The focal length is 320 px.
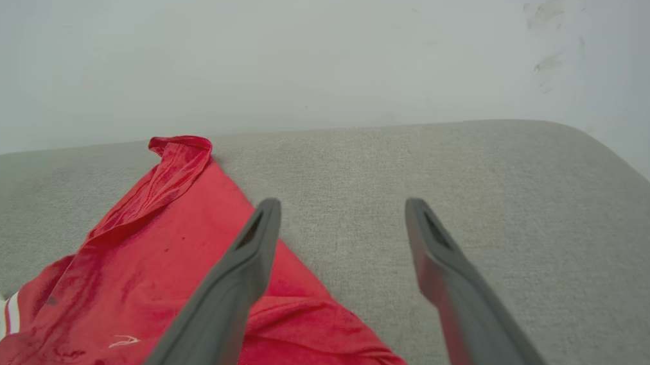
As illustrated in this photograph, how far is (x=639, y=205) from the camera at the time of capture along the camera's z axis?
26.8 centimetres

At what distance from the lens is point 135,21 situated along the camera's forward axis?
56.0 centimetres

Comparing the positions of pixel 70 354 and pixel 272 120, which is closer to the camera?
pixel 70 354

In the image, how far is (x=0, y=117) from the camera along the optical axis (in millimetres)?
707

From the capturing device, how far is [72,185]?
0.39 meters

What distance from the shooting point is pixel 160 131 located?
679 millimetres

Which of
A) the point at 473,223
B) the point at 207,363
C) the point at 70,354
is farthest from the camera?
the point at 473,223

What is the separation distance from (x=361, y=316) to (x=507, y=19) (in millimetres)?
538

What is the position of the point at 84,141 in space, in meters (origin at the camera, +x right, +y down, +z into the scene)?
(-0.546, -0.093, 0.721)

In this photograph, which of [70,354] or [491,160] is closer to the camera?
[70,354]

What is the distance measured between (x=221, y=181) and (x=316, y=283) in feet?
0.54

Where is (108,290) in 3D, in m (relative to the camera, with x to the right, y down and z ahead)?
(-0.163, 0.082, 0.235)

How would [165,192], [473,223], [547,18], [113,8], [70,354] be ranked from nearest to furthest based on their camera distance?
[70,354] → [473,223] → [165,192] → [547,18] → [113,8]

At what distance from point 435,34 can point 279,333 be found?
1.726ft

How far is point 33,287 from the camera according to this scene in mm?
226

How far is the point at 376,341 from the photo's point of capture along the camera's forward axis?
179mm

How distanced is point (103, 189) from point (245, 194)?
18.3 cm

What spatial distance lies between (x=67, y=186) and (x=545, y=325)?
1.659 ft

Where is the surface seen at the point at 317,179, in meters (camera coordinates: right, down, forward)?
(-0.008, -0.004, 0.337)

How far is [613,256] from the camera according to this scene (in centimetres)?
22.1

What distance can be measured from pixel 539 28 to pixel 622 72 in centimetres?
18.8

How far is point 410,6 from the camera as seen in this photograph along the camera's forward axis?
1.661 ft

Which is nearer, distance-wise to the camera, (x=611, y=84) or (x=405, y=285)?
(x=405, y=285)
